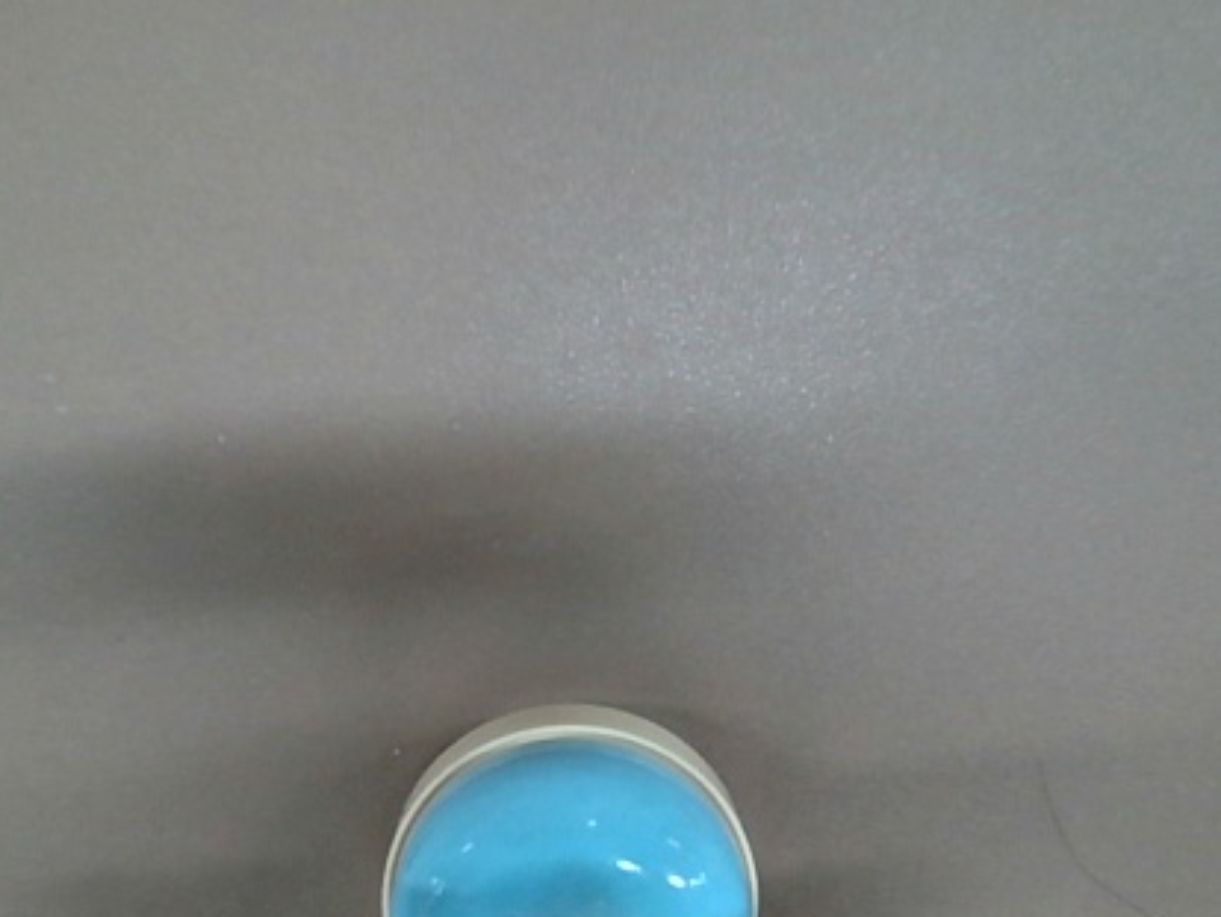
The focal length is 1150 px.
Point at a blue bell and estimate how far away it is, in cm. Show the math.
Position in the image: (579, 906)
Opposite edges: (381, 905), (759, 905)
Size in pixels = 759 - 381 = 378 px
Real size ≈ 6.0 cm
Depth = focal length · real size / size in pixels = 1150 · 6.0 / 378 = 18.3 cm
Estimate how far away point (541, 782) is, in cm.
17.8
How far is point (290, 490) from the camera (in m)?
0.194
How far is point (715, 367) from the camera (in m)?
0.191
